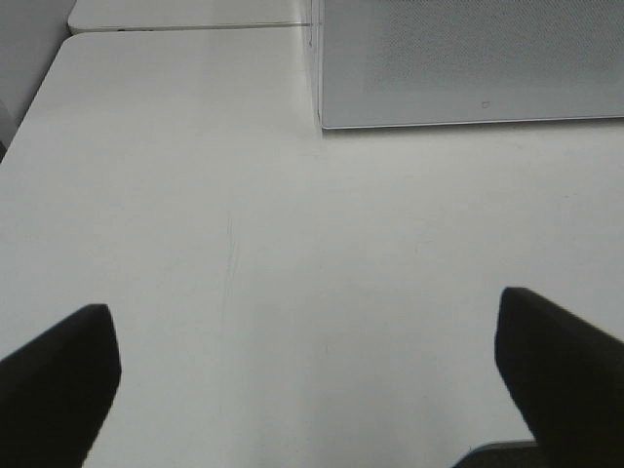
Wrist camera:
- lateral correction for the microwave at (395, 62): Right.
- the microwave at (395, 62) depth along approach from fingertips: 38.9 cm.
